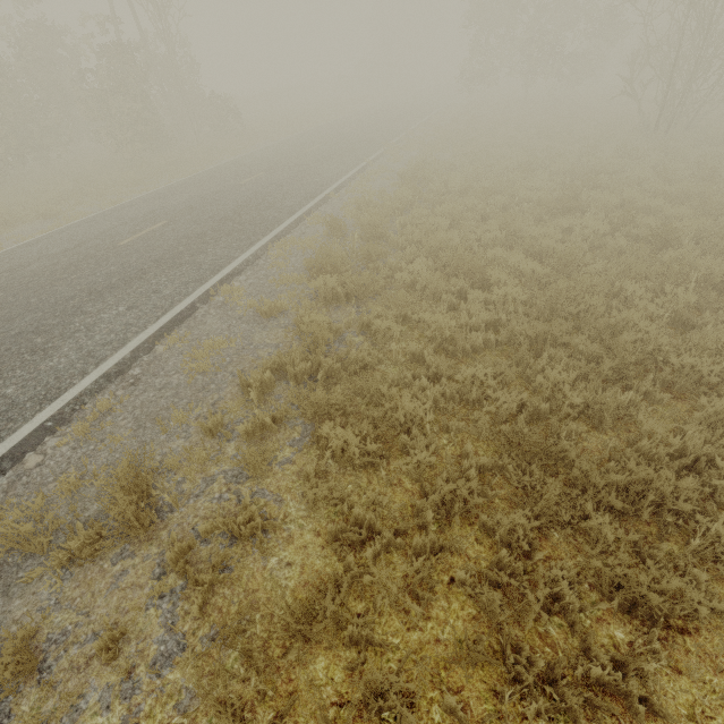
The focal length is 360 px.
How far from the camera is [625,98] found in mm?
25466

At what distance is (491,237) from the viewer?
27.3ft

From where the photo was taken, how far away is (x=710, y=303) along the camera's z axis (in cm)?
618

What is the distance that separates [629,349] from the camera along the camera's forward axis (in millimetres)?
4896

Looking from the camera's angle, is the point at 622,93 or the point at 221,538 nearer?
the point at 221,538

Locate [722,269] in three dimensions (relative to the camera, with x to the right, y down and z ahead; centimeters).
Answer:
(634, -163, 637)

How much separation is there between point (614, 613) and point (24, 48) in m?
28.5

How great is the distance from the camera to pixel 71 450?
4650 millimetres

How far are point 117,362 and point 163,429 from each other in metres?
1.93

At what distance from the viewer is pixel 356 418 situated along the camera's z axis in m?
4.96

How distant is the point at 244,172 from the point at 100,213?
18.6ft

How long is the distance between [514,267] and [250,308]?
5425 millimetres

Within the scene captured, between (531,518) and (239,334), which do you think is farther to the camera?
(239,334)

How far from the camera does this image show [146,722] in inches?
105

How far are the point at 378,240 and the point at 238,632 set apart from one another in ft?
27.1

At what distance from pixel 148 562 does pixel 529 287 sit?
742 cm

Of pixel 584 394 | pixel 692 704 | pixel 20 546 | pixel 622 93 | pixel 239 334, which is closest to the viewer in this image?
pixel 692 704

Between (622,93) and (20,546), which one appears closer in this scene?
(20,546)

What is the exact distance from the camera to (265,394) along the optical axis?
521 cm

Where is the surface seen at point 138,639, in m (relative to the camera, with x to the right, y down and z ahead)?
(-1.87, 2.33, 3.04)

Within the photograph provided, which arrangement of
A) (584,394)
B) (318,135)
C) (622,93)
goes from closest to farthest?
(584,394)
(622,93)
(318,135)

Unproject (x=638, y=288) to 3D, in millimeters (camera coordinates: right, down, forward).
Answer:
(4848, -1289, 6348)

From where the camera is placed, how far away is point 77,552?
3506 millimetres
